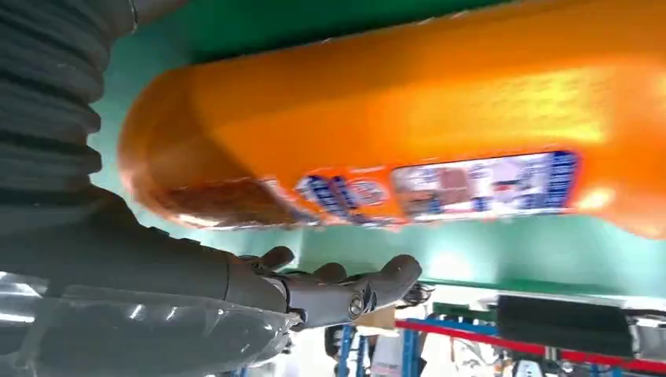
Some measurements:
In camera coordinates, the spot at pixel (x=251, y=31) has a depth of 5.2 in.
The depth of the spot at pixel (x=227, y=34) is 5.3 in.
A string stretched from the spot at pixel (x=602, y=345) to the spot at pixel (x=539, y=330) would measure 4.1 in.
